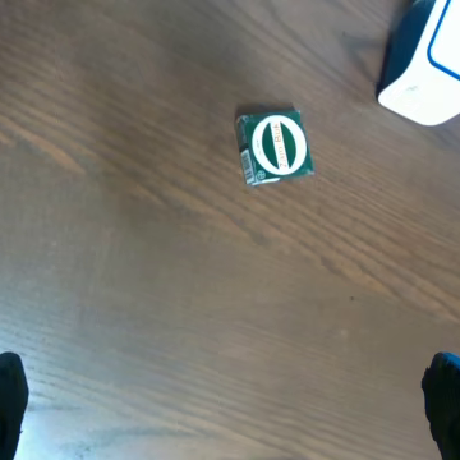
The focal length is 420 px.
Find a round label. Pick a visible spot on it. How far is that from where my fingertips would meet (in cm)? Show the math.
Where the fingertips would meet: pixel (217, 378), depth ≈ 9.5 cm
Round label: pixel (279, 139), depth ≈ 39.2 cm
Ahead = object depth − fingertip depth = 39.2 − 9.5 = 29.7 cm
Right of the fingertips ≈ 5.5 cm
Down from the fingertips ≈ -12.0 cm
Distance = √(ahead² + right² + down²) = √(29.7² + 5.5² + (-12.0)²) = 32.5 cm
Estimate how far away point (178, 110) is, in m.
0.390
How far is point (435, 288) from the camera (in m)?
0.472
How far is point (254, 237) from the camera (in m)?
0.404
